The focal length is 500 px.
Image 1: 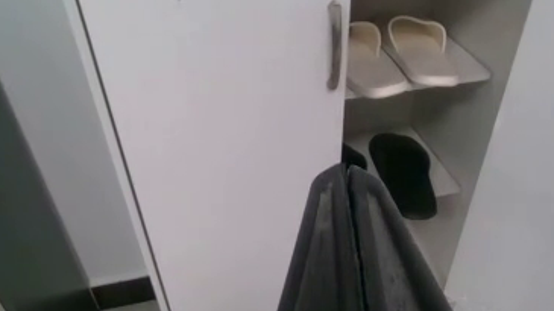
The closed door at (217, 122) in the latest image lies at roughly 0.512 m from the camera.
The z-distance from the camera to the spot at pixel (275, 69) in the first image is 0.494 m.
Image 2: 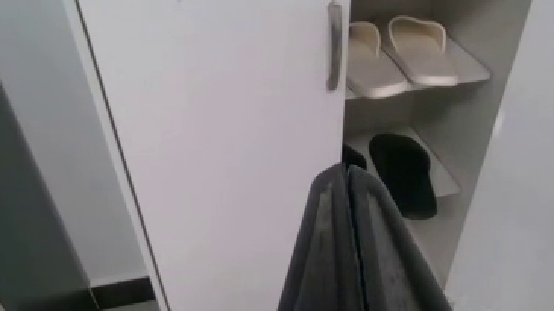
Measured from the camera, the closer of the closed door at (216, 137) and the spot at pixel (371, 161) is the closed door at (216, 137).
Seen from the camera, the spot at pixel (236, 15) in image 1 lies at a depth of 0.457 m.
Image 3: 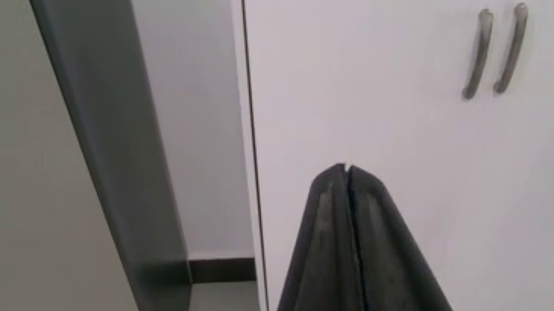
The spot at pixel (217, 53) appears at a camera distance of 0.748 m.
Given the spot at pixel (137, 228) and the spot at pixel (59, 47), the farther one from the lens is the spot at pixel (137, 228).
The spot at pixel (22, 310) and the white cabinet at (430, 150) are 0.590 m apart.
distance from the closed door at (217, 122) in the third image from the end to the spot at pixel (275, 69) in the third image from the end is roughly 0.079 m
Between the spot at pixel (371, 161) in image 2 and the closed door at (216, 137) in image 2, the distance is 0.354 m.
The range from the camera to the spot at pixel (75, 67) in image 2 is 0.708 m.
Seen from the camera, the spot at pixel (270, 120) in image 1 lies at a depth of 0.525 m.
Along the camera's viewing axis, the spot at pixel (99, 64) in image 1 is 0.456 m out.
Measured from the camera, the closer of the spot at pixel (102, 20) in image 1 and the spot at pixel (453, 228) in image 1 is the spot at pixel (102, 20) in image 1.
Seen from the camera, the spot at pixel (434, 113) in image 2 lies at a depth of 0.804 m.
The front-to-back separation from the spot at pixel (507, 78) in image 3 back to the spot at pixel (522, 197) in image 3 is 0.098 m.
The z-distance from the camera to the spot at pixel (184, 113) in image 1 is 0.499 m.
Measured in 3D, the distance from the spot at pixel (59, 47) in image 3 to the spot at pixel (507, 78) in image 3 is 0.431 m.
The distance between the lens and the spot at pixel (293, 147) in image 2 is 0.551 m.
